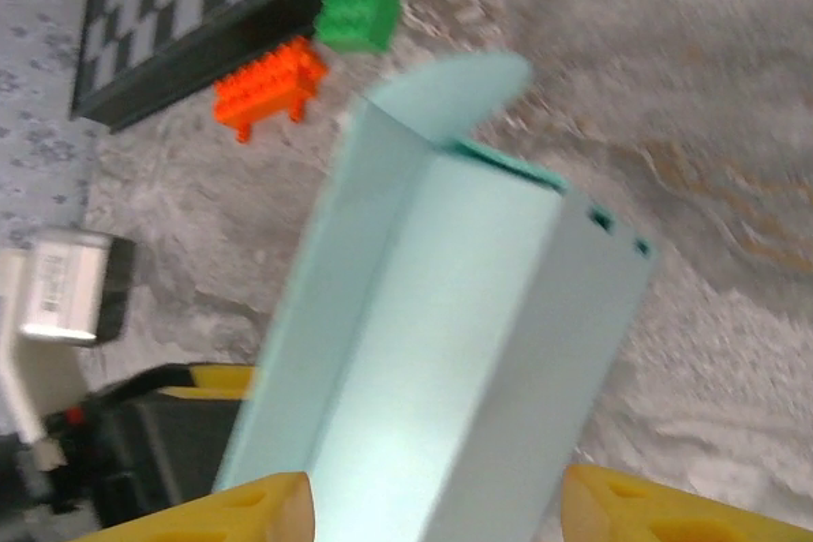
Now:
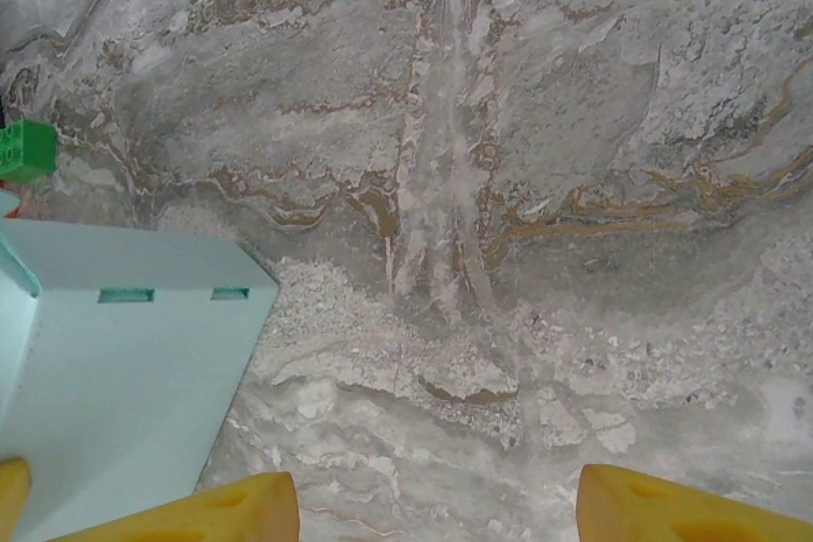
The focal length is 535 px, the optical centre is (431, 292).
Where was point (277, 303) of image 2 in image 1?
[701, 341]
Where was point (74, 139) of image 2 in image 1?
[427, 27]
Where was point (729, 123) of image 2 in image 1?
out of view
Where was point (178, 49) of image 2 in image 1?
out of view
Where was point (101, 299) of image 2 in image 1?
moved
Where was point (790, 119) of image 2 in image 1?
out of view
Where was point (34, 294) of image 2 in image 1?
moved
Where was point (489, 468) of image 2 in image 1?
out of view
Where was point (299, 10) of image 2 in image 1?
out of view
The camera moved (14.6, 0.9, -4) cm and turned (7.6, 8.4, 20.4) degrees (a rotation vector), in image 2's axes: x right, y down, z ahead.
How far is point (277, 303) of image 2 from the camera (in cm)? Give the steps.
Match in image 1: (701, 341)
Lens distortion: small
Corrected for the turn = (701, 341) rotated by (-7.6, -8.4, -20.4) degrees = (624, 327)
Disparity in x = 624 - 277 = 347 px
Pixels from centre = 624 - 431 = 193 px
Depth = (focal length × move right - pixels from centre × move ahead) / disparity = (535 × 14.6 - 193 × (-4)) / 347 = (7811 - (-772)) / 347 = 8583 / 347 = 24.7 cm
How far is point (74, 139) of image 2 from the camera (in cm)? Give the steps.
Match in image 1: (427, 27)
Lens distortion: small
Corrected for the turn = (427, 27) rotated by (-7.6, -8.4, -20.4) degrees = (274, 135)
Disparity in x = 274 - 74 = 200 px
Pixels from centre = 274 - 431 = -157 px
Depth = (focal length × move right - pixels from centre × move ahead) / disparity = (535 × 14.6 - (-157) × (-4)) / 200 = (7811 - 628) / 200 = 7183 / 200 = 35.9 cm
